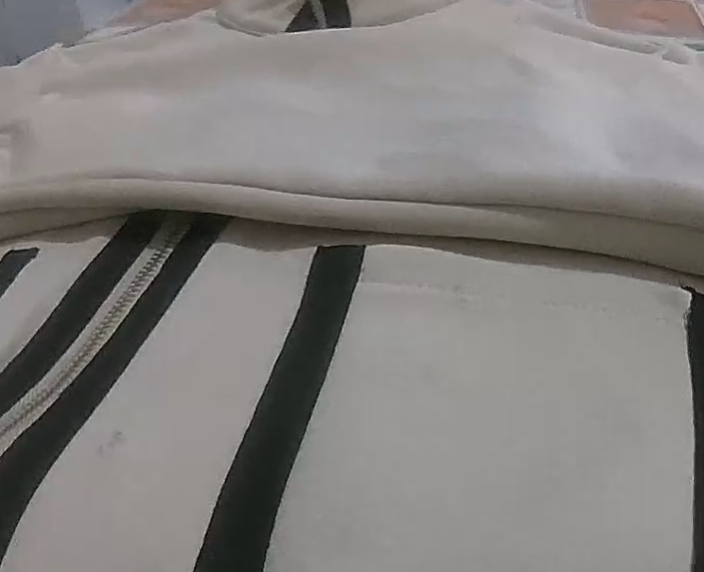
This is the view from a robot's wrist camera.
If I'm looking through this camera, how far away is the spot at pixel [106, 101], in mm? about 281 mm
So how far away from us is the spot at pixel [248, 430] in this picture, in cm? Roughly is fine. about 14 cm
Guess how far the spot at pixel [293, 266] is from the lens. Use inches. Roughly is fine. about 7 in
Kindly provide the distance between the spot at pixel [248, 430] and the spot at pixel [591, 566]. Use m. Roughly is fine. about 0.08 m
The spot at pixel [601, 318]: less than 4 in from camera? nope
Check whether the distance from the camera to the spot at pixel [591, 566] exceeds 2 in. yep
